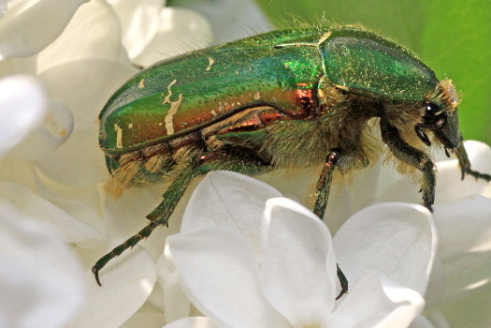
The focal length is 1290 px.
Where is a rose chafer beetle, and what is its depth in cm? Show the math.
Pixel: (278, 114)
Opposite edges: (101, 134), (454, 95)
Apparent size = √((454 - 101)² + (134 - 95)²) = 355 px
Actual size ≈ 1.8 cm
Depth = focal length · actual size / apparent size = 1290 · 1.8 / 355 = 6.5 cm
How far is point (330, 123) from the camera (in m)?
0.064
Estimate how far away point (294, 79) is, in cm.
6.3
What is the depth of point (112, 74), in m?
0.062
